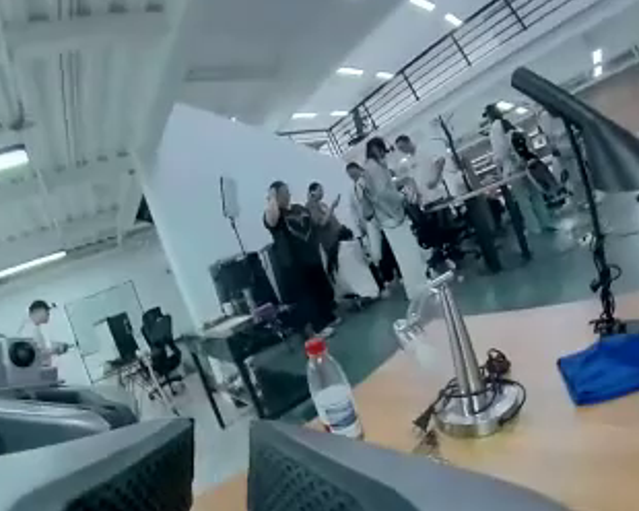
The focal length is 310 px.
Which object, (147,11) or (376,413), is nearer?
(376,413)

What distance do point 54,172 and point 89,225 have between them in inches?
50.95

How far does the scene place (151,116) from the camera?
2.20 metres

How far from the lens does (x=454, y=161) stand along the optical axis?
3494mm

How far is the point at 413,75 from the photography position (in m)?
4.88

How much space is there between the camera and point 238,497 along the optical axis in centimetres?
45.1

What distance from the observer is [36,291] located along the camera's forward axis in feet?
10.06

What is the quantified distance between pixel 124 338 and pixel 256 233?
182.0 centimetres

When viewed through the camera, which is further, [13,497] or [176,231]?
[176,231]

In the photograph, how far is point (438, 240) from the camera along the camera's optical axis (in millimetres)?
3910

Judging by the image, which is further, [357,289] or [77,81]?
[357,289]

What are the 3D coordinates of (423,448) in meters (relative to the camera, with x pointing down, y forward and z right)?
(0.308, 0.470, 0.186)

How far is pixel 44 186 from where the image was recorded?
2.28m

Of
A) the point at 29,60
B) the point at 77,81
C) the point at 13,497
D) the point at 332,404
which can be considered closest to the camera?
the point at 13,497

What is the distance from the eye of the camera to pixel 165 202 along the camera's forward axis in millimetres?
2823

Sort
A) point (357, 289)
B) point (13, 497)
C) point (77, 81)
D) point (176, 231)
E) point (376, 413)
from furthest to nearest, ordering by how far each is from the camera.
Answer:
point (357, 289) > point (176, 231) > point (77, 81) > point (376, 413) > point (13, 497)

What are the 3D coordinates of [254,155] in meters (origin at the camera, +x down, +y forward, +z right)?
(-1.190, 3.543, -0.724)

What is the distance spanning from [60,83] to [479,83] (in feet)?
16.50

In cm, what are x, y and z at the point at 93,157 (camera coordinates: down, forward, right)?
(-108.6, 259.7, -226.7)

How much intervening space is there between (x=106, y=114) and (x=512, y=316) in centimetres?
301.7

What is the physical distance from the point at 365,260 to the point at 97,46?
310.7 centimetres

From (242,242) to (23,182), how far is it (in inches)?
97.50

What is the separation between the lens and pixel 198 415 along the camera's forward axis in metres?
2.53
